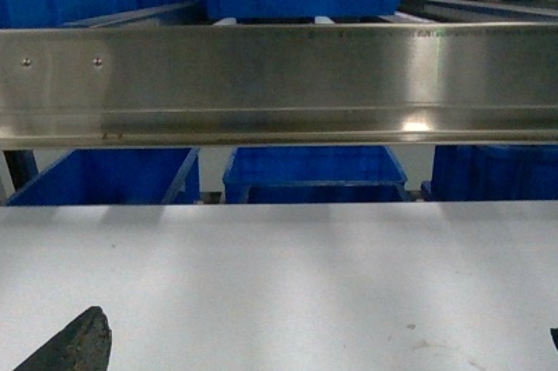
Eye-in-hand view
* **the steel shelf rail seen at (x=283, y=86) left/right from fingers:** left 1.7 cm
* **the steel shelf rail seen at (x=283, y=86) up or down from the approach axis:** down
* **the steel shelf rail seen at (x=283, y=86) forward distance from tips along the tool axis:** 36.7 cm
